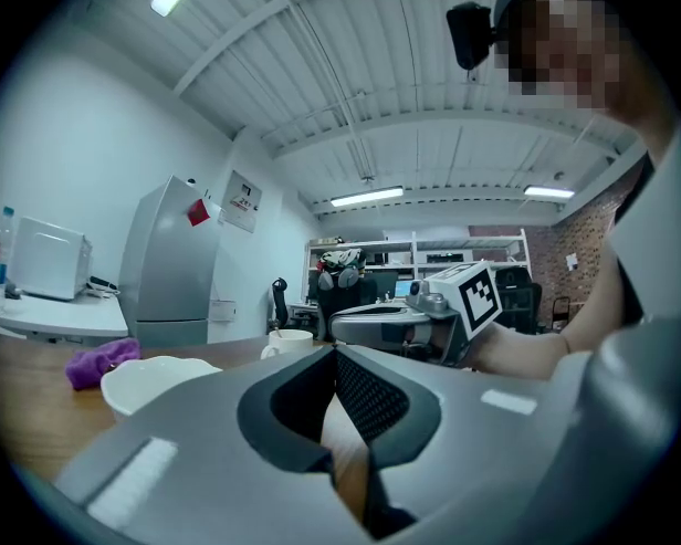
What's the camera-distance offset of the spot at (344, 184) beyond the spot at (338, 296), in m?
Looks like 1.66m.
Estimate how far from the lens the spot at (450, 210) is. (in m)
Estimated at 2.99m.
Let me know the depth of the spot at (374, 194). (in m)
That's 2.46m.
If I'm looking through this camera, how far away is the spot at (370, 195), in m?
Roughly 2.50m.
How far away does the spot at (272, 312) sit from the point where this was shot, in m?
Roughly 2.16m from the viewpoint.
